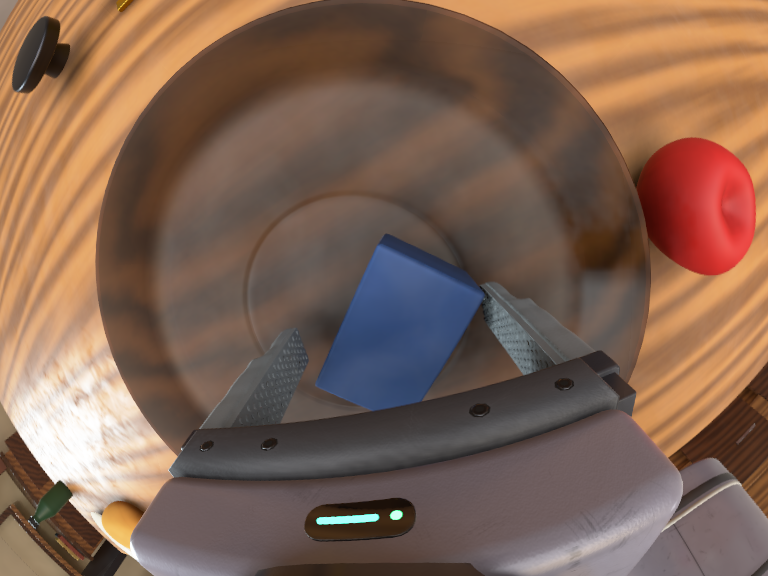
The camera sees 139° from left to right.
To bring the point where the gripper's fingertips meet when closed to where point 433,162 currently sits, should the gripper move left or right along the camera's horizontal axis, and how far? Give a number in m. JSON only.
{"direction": "right", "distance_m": 0.025}

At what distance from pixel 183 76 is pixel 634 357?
12.02 inches

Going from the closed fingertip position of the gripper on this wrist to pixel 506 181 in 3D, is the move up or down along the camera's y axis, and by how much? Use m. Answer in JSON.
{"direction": "up", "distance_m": 0.084}

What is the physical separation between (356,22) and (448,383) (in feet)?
0.760

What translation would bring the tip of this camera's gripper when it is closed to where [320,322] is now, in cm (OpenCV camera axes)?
(-4.8, 0.2, 3.0)

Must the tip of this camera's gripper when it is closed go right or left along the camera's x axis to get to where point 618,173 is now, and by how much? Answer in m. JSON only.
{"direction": "right", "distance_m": 0.115}

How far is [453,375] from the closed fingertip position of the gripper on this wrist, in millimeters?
68

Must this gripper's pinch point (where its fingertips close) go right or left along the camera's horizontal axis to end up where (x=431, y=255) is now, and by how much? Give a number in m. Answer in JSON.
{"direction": "right", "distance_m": 0.025}

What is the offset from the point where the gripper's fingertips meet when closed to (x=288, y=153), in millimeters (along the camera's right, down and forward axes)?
(-63, -105, -8)

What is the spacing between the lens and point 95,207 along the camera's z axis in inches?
8.26

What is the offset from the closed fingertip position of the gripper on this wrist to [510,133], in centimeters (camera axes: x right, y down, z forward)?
(6.7, -10.9, -3.1)

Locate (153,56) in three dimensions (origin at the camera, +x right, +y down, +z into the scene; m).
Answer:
(-0.201, -0.202, 0.170)

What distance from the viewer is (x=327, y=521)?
0.138ft

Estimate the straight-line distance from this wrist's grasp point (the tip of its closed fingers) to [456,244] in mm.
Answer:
64

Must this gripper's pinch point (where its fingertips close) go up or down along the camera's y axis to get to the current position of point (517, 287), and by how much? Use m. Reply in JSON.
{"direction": "up", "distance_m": 0.022}

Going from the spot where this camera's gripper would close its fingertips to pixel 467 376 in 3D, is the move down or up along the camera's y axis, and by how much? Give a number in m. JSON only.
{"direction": "down", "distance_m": 0.041}

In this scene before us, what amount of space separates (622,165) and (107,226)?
304 mm

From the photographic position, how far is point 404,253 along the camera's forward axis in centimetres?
14.8

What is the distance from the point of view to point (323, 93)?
0.521 ft

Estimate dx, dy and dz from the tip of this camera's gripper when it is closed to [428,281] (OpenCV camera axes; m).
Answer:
(0.017, -0.025, -0.036)
